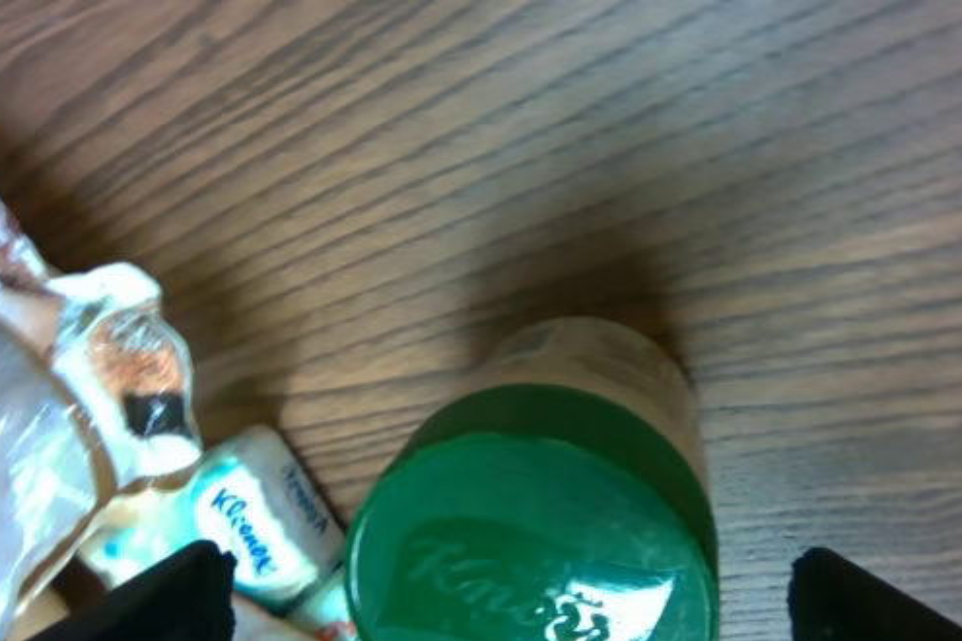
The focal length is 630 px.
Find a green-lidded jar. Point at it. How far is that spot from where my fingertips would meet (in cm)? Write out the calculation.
Where the fingertips would meet: at (525, 578), depth: about 9.5 cm
Green-lidded jar: at (535, 540), depth: about 9.9 cm
Ahead = object depth - fingertip depth = 9.9 - 9.5 = 0.4 cm
Right of the fingertips: about 0.2 cm
Down from the fingertips: about -0.4 cm
Total distance = sqrt(ahead^2 + right^2 + down^2) = sqrt(0.4^2 + 0.2^2 + (-0.4)^2) = 0.6 cm
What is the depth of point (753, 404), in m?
0.173
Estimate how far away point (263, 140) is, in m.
0.183
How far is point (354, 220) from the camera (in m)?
0.184
